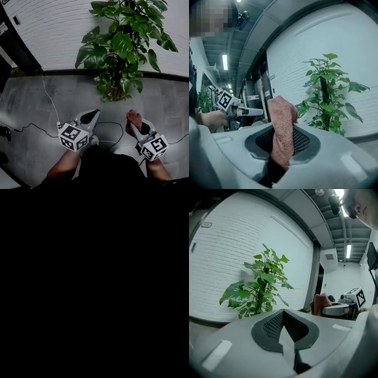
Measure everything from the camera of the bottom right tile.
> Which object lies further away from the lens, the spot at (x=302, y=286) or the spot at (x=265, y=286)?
the spot at (x=302, y=286)
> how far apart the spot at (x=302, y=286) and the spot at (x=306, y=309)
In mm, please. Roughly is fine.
1035 mm
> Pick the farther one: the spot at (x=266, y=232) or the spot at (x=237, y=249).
the spot at (x=266, y=232)
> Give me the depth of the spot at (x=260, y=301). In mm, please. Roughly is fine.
692 mm
